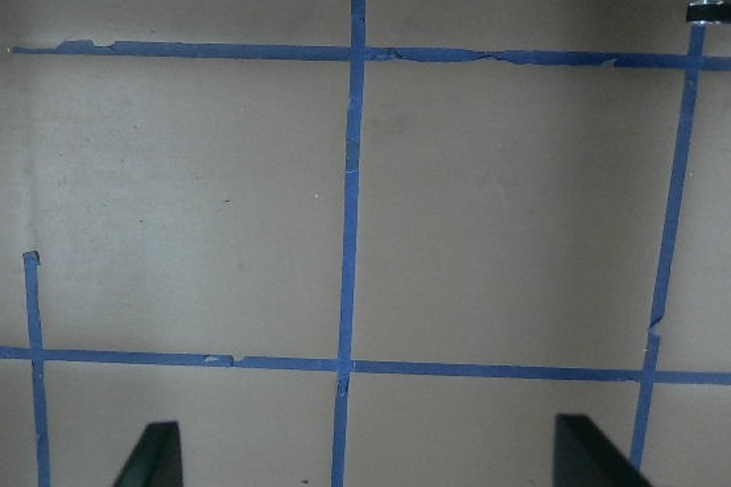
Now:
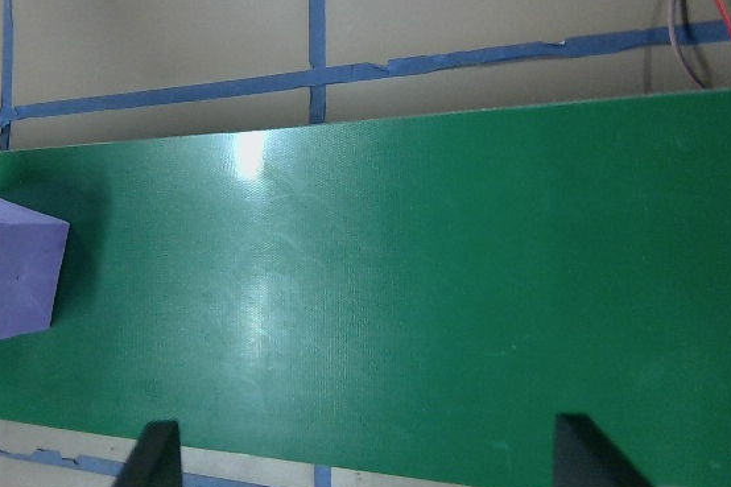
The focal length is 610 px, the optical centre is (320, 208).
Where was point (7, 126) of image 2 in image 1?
out of view
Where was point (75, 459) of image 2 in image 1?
[112, 46]
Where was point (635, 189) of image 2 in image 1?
out of view
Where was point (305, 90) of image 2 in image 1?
out of view
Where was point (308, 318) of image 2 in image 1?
out of view
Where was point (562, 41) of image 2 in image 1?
out of view
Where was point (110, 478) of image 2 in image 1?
[152, 58]
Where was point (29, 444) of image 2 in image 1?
[55, 37]
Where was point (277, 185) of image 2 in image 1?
out of view
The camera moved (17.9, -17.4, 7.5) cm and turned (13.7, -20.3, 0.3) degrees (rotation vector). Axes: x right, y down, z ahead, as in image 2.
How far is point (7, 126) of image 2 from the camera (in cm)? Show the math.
Same point in image 1: out of view, so can't triangulate
Depth by eye ~ 44.2 cm
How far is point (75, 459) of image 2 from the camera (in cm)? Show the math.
Same point in image 1: (112, 46)
Lens distortion: small
Corrected for the turn = (112, 46) rotated by (-13.7, 20.3, -0.3) degrees = (339, 202)
Shift in x = 339 - 75 = 264 px
Pixels from centre = 339 - 320 = 19 px
Depth = (focal length * move right - pixels from centre * move ahead) / shift = (610 * 17.9 - 19 * 7.5) / 264 = (10919 - 142.5) / 264 = 10776.5 / 264 = 40.8 cm
